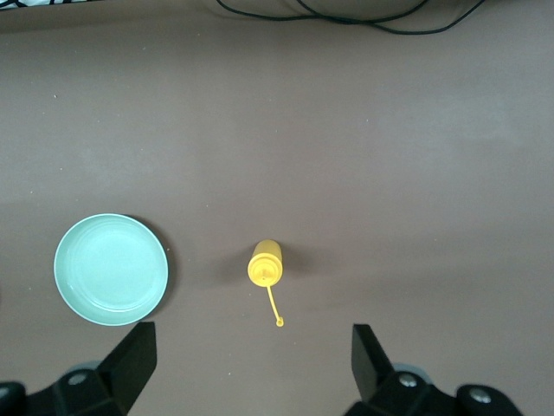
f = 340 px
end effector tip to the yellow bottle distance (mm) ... 288
